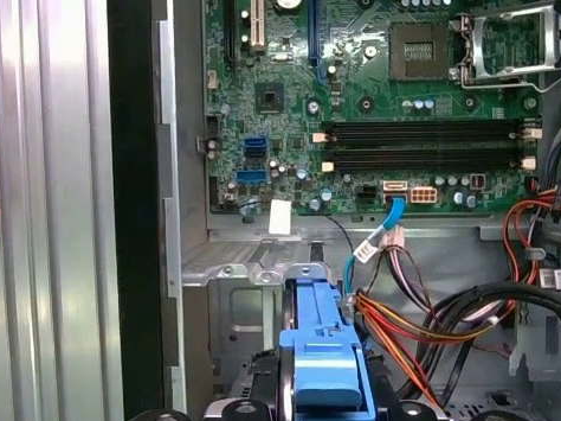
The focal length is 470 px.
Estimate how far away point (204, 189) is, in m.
0.355
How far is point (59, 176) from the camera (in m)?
0.383
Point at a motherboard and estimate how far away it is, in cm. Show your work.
Pixel: (350, 101)
Opposite edges: (206, 64), (534, 64)
Span in pixels = 534 - 206 = 328 px
Actual span ~ 23.9 cm
Depth = focal length * actual span / span in pixels = 470 * 23.9 / 328 = 34.2 cm
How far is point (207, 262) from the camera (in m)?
0.263
